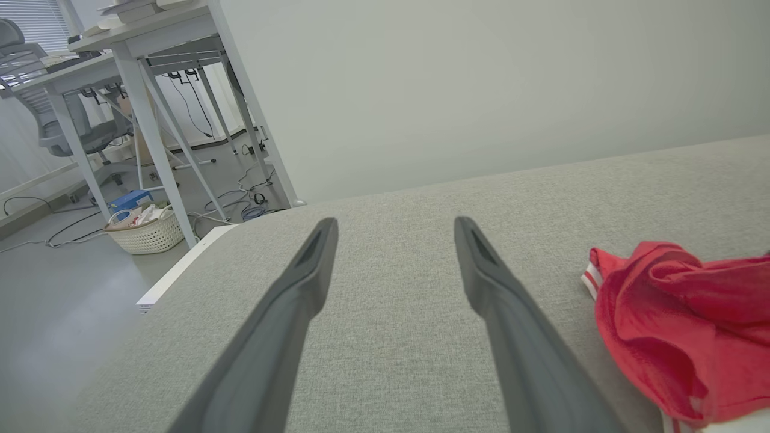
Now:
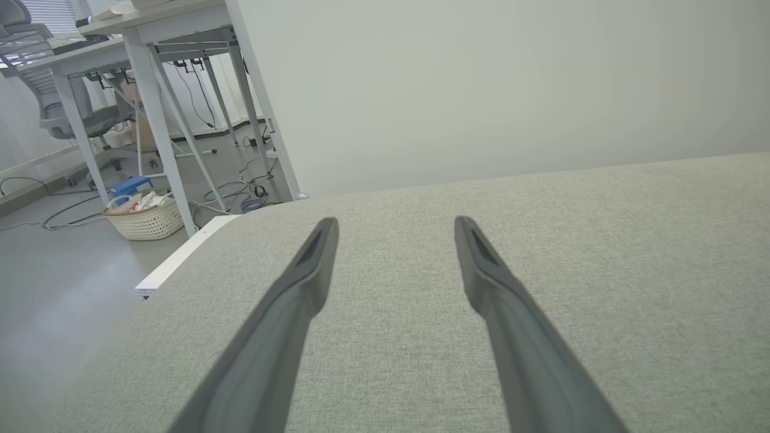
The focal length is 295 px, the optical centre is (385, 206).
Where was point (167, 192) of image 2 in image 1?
[167, 205]
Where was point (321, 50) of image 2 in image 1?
[309, 54]
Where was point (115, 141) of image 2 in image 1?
[114, 156]
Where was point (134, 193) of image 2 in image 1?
[134, 208]
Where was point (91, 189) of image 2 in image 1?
[93, 204]
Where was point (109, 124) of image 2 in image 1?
[108, 139]
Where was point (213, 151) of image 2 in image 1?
[212, 161]
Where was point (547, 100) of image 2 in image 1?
[542, 93]
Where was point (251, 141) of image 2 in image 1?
[249, 148]
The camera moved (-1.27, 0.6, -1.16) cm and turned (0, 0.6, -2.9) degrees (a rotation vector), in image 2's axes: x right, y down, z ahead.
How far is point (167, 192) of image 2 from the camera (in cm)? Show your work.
Same point in image 1: (167, 205)
Lens distortion: small
Corrected for the turn = (167, 205) rotated by (0, -0.6, 2.9) degrees = (163, 194)
Parallax in x = 163 - 167 = -4 px, too small to triangulate
Depth by eye ≈ 128.8 cm
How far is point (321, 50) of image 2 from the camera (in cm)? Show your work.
Same point in image 1: (309, 54)
Lens distortion: small
Corrected for the turn = (309, 54) rotated by (0, -0.6, 2.9) degrees = (314, 50)
Parallax in x = 314 - 321 = -7 px, too small to triangulate
Depth by eye ≈ 62.4 cm
